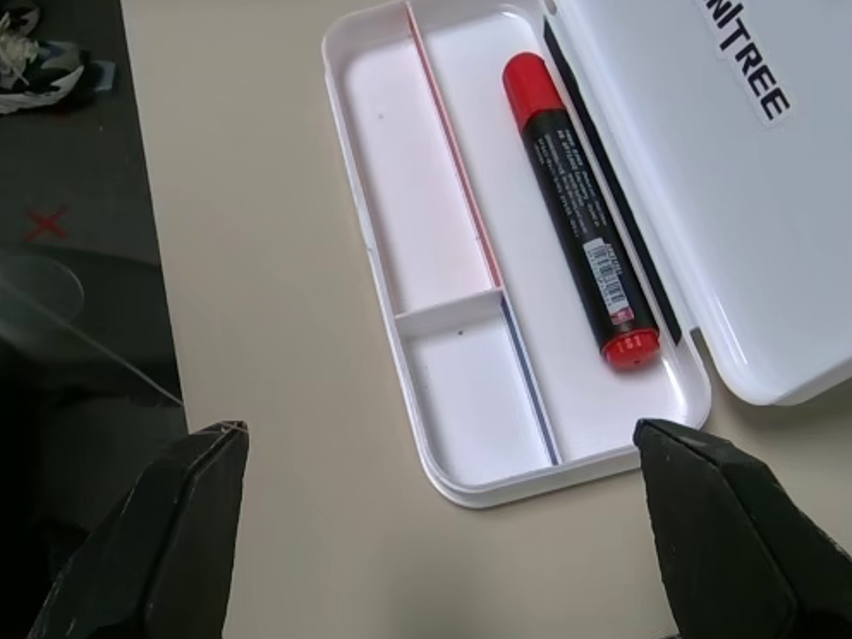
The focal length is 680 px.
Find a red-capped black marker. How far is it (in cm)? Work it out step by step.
Pixel: (624, 325)
Edges: (554, 221), (603, 200)
Span in pixels = √((603 − 554)² + (221 − 200)²) = 53 px
True span ≈ 1.7 cm
Depth = focal length × true span ÷ span in pixels = 680 × 1.7 ÷ 53 = 21.8 cm
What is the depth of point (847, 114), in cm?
16.2
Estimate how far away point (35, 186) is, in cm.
132.6
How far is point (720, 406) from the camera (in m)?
0.212
